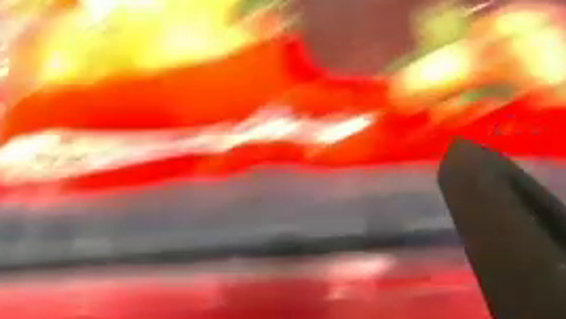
What's the range from the camera to the point at [151, 115]? 0.181 metres
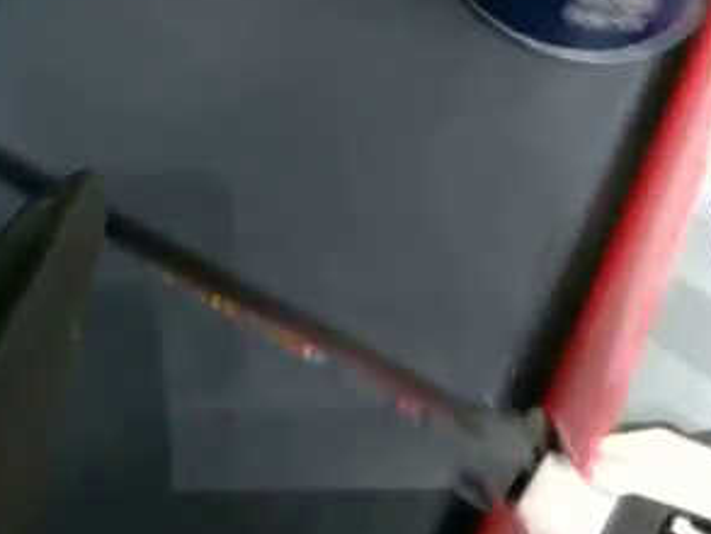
What's the range from the camera to the point at [457, 32]? 0.177 metres
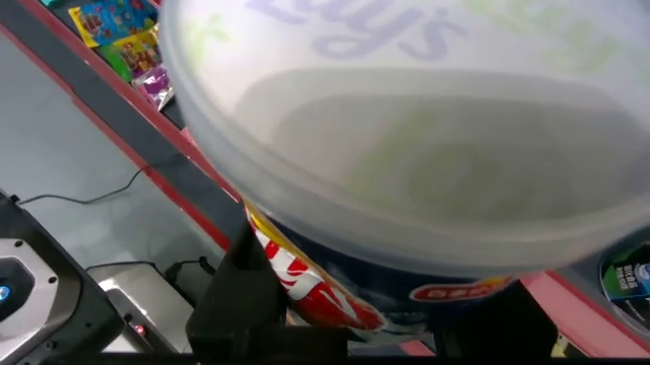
What's the range from the camera to the point at [24, 145]? 1.112 metres
